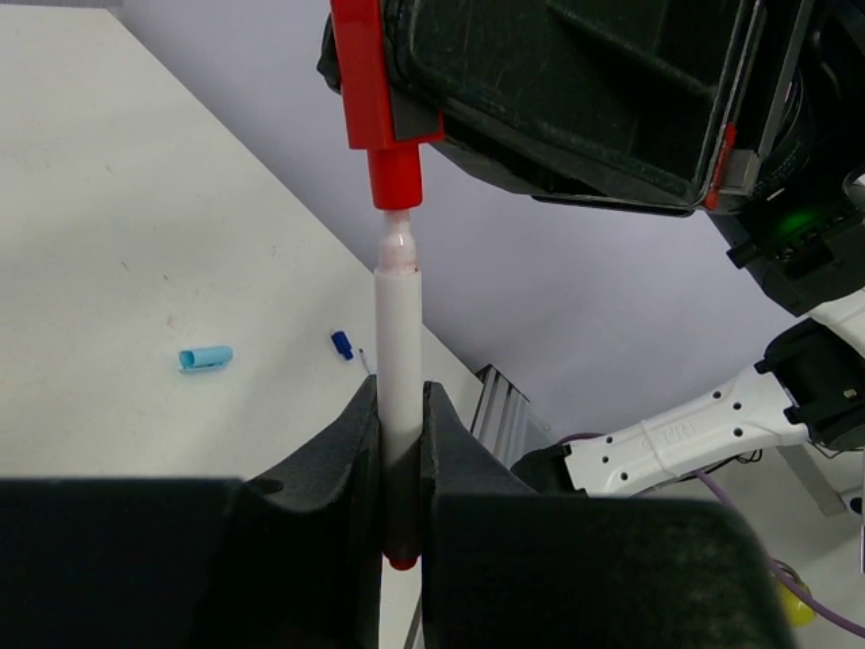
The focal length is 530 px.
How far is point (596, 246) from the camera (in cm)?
69.1
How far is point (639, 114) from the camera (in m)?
0.118
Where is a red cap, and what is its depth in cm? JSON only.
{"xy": [393, 177], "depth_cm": 8.7}
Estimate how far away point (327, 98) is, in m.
0.678
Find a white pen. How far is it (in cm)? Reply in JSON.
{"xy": [399, 340], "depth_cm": 10.0}
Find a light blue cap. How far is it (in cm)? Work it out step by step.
Location: (204, 357)
Opposite edges: (179, 362), (232, 356)
Size in the image = √((232 - 179)² + (362 - 356)²) = 53 px
Actual size ≈ 4.4 cm
Distance from the camera = focal length × actual size / size in the image = 530 × 4.4 / 53 = 44.0 cm
